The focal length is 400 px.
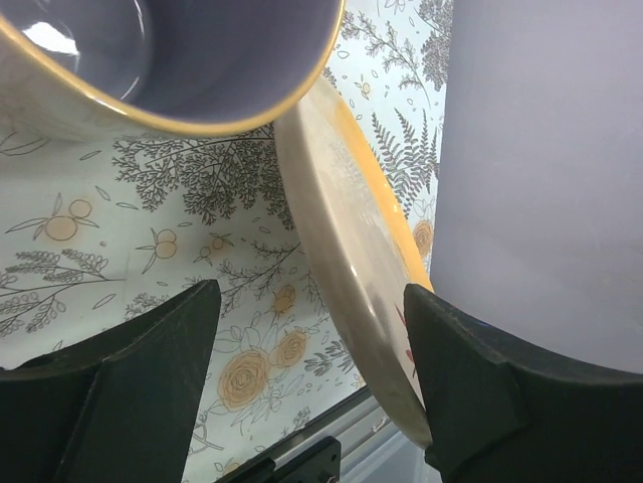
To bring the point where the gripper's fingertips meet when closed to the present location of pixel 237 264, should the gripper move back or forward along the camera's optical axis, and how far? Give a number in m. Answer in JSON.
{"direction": "forward", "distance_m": 0.083}

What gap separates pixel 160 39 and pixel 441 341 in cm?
16.2

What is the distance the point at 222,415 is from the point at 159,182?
0.148m

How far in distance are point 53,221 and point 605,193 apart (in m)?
0.385

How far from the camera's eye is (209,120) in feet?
0.266

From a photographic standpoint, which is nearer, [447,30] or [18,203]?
[18,203]

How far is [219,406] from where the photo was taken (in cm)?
24.2

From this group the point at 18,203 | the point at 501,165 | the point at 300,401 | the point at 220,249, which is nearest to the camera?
the point at 18,203

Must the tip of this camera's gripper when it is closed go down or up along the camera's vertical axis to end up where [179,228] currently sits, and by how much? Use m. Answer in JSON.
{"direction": "up", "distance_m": 0.026}

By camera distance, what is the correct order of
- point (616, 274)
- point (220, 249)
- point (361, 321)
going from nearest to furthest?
point (361, 321)
point (220, 249)
point (616, 274)

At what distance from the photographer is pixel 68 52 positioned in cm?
14.9

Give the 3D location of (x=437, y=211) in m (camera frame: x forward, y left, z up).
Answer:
(0.419, -0.132, 0.035)

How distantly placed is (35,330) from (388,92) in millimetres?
270

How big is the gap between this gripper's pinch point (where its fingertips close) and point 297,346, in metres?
0.145

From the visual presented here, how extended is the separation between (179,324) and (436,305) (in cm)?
7.4

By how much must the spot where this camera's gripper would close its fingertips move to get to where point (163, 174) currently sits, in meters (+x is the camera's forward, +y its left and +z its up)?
(0.042, 0.072, 0.052)

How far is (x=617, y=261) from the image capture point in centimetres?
32.3

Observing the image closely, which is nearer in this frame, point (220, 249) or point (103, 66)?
point (103, 66)

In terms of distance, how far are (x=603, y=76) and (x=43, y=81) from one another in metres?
0.386

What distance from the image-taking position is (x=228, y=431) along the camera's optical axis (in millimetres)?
252

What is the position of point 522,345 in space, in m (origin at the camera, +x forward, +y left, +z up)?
(0.089, -0.047, -0.023)

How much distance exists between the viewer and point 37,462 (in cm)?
5.8

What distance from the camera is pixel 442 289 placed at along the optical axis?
1.432 ft

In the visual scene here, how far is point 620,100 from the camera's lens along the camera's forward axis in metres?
0.305

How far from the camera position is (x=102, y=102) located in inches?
2.49

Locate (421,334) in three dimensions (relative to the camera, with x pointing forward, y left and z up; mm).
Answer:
(126, -35, -29)

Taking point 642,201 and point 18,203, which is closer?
point 18,203
